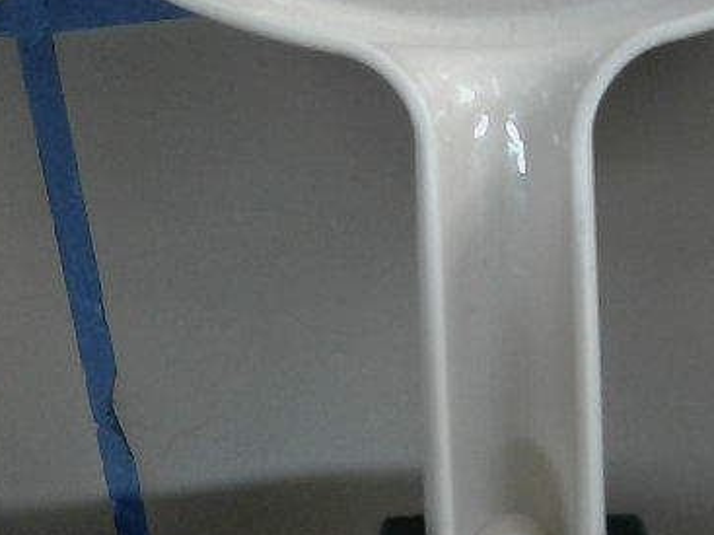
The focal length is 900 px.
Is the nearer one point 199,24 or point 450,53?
point 450,53

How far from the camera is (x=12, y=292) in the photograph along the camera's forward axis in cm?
26.6

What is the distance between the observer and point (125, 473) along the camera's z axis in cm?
27.3

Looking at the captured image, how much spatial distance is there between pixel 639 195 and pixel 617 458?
73 mm

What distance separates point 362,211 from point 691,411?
10.4cm

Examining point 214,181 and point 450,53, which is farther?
point 214,181

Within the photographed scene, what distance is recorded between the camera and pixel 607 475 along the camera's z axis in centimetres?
24.6

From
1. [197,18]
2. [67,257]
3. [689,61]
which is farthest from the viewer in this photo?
[67,257]

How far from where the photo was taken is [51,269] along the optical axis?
0.262 meters

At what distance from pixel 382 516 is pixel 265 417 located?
0.144ft

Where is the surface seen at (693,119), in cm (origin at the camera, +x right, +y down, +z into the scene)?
(8.4, -3.7, 21.9)

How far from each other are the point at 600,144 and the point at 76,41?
0.140 m

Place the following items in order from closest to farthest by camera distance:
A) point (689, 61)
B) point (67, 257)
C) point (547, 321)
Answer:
1. point (547, 321)
2. point (689, 61)
3. point (67, 257)

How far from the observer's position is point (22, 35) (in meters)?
0.247

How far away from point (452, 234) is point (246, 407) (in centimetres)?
11.9

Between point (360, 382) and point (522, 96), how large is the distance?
114mm

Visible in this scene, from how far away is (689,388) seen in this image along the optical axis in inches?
9.27

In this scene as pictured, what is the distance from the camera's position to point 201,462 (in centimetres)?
26.8

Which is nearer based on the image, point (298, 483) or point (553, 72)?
point (553, 72)

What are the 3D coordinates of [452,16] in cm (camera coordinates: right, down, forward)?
(2.1, -5.4, 19.3)

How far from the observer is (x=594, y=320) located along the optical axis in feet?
0.526

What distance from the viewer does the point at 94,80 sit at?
24.7cm

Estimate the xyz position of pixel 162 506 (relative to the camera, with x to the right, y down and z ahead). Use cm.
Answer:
(-5.7, 7.0, 27.4)
